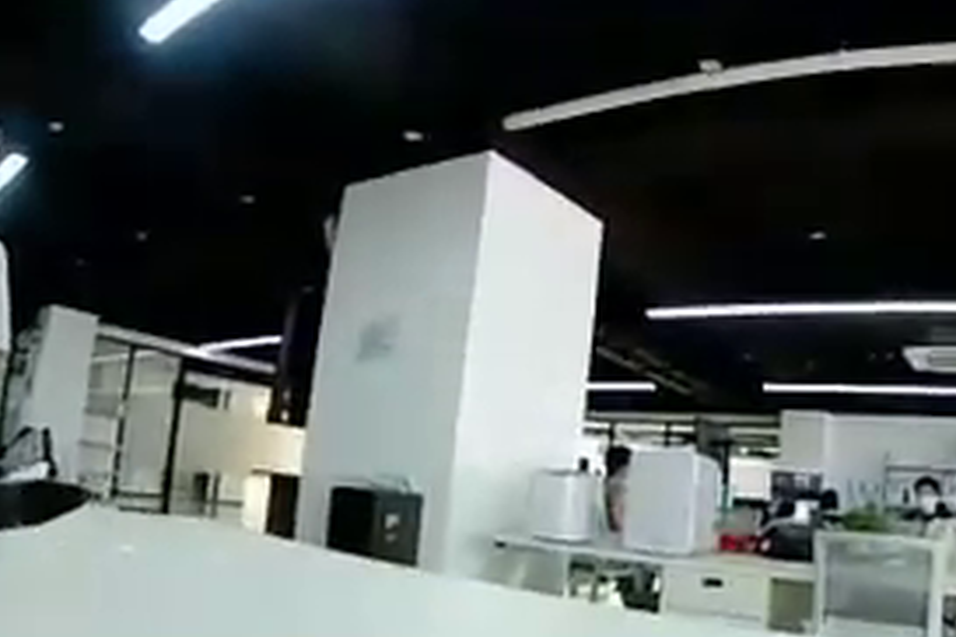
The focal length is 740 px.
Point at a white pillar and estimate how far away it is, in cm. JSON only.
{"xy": [463, 271], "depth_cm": 335.4}
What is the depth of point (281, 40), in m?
2.899
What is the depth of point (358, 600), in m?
1.078
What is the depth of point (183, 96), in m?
3.275
